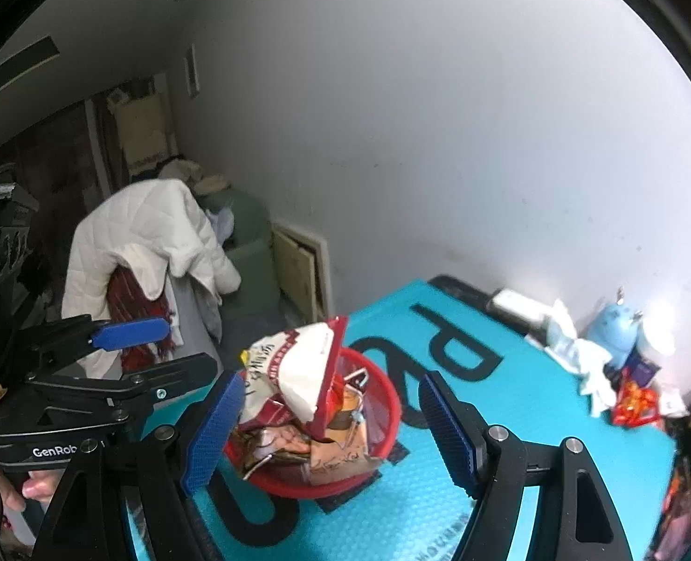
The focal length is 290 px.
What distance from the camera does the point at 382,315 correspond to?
1.478ft

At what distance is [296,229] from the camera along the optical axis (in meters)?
1.029

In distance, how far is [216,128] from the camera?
1346mm

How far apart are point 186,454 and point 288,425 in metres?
0.177

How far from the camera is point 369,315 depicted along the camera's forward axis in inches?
17.68

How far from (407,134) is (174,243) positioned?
548 millimetres

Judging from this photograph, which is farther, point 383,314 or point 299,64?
point 299,64

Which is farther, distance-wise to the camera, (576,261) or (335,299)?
(335,299)

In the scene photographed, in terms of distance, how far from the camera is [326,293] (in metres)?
1.030

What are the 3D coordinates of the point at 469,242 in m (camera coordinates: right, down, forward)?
(0.237, -0.074, 0.510)

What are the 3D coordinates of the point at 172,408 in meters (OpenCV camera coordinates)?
(-0.222, 0.164, 0.295)

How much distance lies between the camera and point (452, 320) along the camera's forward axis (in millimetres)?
429

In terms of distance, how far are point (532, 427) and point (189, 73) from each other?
2.362 m

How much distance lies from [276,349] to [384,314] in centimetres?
27.2

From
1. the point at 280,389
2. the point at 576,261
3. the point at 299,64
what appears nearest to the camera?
the point at 280,389

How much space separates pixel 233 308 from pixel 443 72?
3.374 ft

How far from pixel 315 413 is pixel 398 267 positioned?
0.555 m

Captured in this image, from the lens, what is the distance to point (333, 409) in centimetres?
23.2

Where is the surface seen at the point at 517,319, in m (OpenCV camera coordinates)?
(0.281, 0.060, 0.404)

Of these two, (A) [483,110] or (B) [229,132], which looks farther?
(B) [229,132]

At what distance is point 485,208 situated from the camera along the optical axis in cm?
45.6

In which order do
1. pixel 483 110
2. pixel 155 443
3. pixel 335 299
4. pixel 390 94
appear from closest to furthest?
pixel 155 443
pixel 483 110
pixel 390 94
pixel 335 299

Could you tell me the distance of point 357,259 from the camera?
32.24 inches
